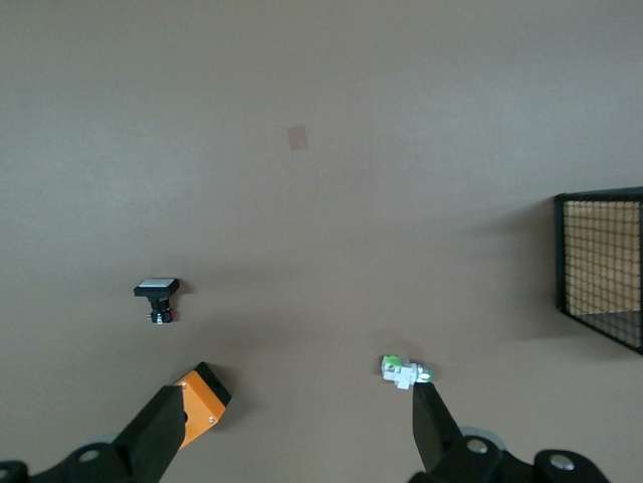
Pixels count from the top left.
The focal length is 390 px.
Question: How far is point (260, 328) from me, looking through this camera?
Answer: 55.5 centimeters

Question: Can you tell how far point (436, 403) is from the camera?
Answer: 13.1 centimeters

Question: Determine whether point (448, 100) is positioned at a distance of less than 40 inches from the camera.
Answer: yes

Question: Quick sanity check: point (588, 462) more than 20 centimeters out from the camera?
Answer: no

